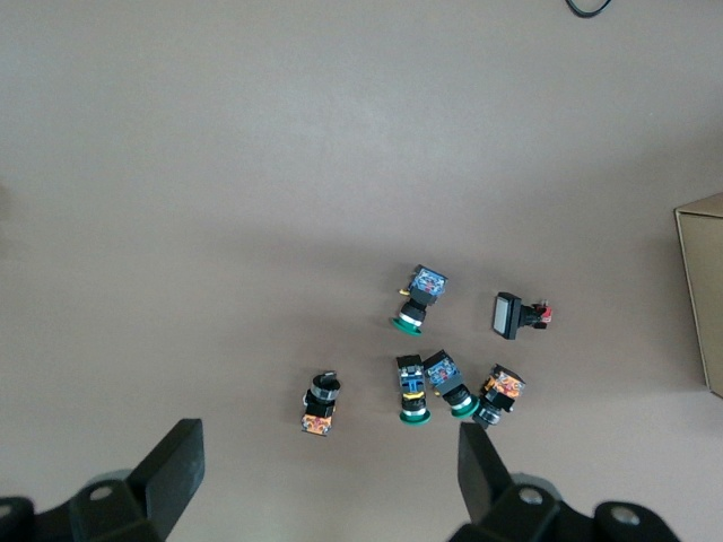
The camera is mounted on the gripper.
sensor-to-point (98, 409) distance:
555 millimeters
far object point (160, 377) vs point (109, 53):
point (160, 377)
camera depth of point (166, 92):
480 millimeters
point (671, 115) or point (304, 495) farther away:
point (304, 495)
